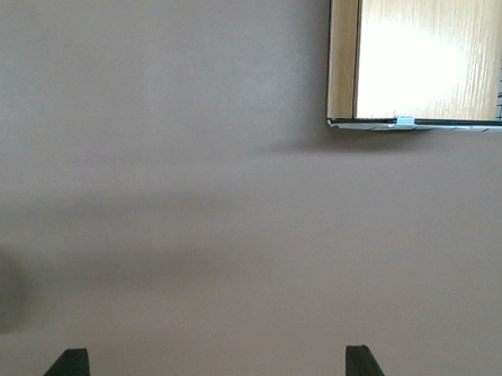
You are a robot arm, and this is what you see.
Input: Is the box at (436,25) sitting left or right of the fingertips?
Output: right
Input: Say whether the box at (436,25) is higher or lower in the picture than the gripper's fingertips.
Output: higher
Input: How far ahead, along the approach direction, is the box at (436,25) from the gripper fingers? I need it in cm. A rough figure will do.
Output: 32cm
